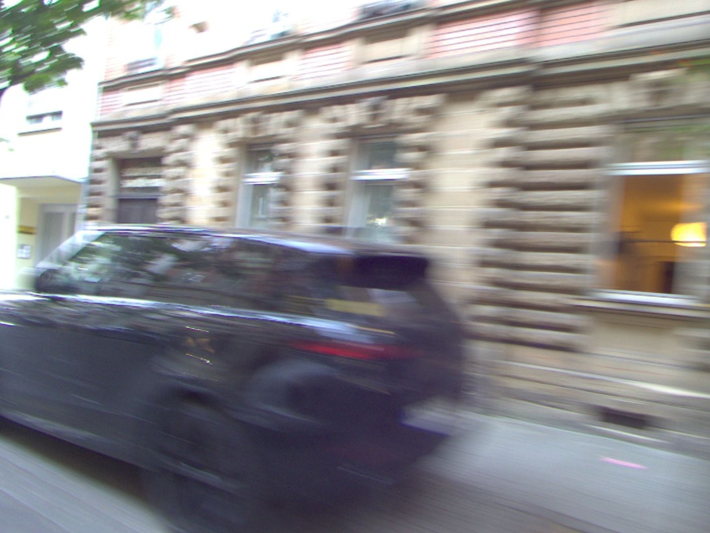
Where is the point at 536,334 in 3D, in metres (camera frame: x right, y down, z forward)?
(2.17, 0.77, 6.27)

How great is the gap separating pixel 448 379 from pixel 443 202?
14.4ft

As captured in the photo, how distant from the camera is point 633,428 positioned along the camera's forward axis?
18.3 ft

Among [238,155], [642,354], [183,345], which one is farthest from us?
[238,155]

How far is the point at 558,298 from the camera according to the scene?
243 inches

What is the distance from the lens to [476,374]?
3434 millimetres

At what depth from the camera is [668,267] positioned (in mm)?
12531

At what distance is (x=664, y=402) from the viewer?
5.31 meters

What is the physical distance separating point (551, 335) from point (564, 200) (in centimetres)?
153

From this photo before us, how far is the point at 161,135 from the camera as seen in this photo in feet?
37.0

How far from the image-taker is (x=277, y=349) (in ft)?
9.41

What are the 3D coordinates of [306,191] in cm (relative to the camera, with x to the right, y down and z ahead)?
(-73, -110, 871)

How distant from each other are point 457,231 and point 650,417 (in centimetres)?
313

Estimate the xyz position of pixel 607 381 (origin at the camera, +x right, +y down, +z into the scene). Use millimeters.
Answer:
(2804, 1220, 5711)

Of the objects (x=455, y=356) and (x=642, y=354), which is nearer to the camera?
(x=455, y=356)

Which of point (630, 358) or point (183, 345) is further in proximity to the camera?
point (630, 358)

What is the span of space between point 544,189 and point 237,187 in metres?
5.41

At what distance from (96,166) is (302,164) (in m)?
5.89

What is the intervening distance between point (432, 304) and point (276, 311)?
95cm

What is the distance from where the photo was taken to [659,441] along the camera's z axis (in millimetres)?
5302

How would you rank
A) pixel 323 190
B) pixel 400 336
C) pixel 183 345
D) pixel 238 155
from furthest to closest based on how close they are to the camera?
pixel 238 155, pixel 323 190, pixel 183 345, pixel 400 336

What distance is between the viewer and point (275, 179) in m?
9.39

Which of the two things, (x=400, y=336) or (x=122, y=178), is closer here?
(x=400, y=336)
